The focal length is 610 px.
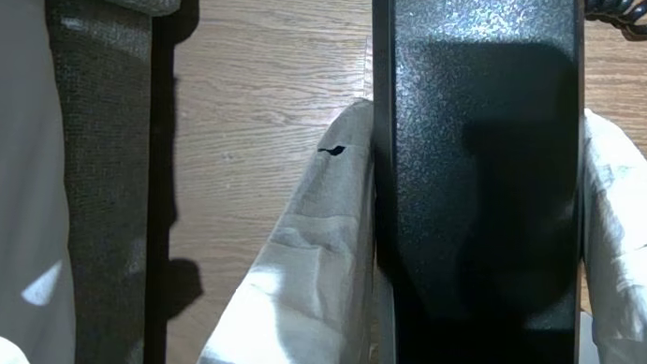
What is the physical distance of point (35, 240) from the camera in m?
0.521

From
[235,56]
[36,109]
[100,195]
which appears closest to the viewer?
[36,109]

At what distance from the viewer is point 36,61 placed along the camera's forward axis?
0.518 metres

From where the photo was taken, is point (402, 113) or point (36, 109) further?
point (36, 109)

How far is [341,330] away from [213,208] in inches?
33.50

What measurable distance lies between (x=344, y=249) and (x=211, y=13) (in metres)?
0.844

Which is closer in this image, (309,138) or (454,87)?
(454,87)

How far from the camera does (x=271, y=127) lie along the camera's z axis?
2.894ft

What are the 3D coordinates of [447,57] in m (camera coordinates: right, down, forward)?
(0.018, -0.018, 0.085)

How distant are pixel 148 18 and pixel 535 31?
71.5 cm

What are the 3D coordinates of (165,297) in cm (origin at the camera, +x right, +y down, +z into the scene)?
(-22.0, 16.3, 92.2)

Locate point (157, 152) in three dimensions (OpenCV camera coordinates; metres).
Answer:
(-0.227, -0.044, 0.899)

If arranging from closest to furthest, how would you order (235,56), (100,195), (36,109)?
(36,109), (100,195), (235,56)

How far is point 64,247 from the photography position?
56.0 centimetres

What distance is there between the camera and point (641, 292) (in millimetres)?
64

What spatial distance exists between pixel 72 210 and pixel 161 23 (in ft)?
1.198

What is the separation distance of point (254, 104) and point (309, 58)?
10.1 cm

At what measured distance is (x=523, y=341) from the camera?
8.8cm

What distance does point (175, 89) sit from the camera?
88.7 cm

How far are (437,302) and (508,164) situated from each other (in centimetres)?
2.3

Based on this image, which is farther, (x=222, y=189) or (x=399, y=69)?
(x=222, y=189)

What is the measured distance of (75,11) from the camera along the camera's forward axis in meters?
0.584

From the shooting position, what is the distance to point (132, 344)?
0.761 meters
